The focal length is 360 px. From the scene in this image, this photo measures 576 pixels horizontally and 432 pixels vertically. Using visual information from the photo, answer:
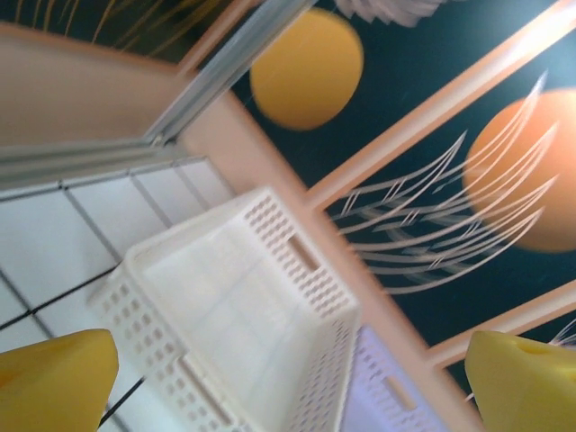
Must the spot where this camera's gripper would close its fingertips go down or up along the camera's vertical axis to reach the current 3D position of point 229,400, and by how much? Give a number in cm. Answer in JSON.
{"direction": "down", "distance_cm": 10.7}

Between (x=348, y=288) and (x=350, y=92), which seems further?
(x=348, y=288)

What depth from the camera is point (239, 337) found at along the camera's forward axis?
434 mm

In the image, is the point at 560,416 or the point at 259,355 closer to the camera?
the point at 560,416

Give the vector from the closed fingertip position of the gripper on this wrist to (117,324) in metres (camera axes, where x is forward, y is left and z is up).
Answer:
(0.203, 0.143, -0.055)

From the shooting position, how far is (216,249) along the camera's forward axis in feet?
1.648

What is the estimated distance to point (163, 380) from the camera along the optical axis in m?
0.301

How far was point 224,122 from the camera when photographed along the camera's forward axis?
2.015ft

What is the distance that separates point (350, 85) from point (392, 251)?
0.274m

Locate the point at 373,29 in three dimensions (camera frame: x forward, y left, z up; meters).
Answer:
(0.514, -0.128, 0.275)

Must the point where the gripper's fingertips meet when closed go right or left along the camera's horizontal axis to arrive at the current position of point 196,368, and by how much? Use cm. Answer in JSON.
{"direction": "left", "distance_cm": 7.1}

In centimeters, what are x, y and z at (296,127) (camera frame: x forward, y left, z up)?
(58.3, -1.7, 14.8)

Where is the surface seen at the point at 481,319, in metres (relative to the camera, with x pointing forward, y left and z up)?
(0.582, -0.321, -0.166)

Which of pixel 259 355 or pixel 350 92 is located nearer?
pixel 259 355

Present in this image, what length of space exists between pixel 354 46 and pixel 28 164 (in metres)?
0.447

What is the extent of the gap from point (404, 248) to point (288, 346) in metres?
0.247

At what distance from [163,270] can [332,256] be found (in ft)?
1.022

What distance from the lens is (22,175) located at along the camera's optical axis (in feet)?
1.104

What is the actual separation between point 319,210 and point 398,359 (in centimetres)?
30.7

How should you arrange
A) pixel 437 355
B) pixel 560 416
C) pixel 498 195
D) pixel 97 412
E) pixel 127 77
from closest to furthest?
pixel 560 416 < pixel 97 412 < pixel 127 77 < pixel 498 195 < pixel 437 355

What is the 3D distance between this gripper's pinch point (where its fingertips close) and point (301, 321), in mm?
487

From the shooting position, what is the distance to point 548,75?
47.1 centimetres

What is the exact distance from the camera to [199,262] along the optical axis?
1.502 feet

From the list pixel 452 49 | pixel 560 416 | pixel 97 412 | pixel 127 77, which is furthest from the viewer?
pixel 452 49

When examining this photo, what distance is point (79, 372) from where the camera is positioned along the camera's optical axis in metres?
0.079

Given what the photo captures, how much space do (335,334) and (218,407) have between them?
28.1 centimetres

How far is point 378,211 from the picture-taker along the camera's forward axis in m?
0.582
